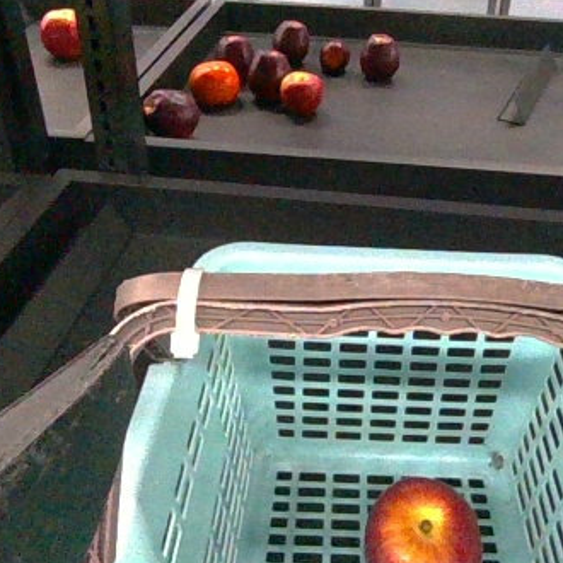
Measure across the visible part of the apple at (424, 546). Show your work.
Physical size ≈ 7.7 cm
Opposite edges: (367, 546), (481, 546)
Size in pixels = 481 − 367 = 114 px
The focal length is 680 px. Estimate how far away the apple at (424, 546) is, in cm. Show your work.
Distance = focal length × physical size ÷ size in pixels = 680 × 7.7 ÷ 114 = 45.9 cm
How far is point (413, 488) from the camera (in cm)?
47.4
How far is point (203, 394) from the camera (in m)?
0.431
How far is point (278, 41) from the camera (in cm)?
133.3
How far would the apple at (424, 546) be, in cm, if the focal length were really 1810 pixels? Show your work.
Distance = focal length × physical size ÷ size in pixels = 1810 × 7.7 ÷ 114 = 122.3 cm
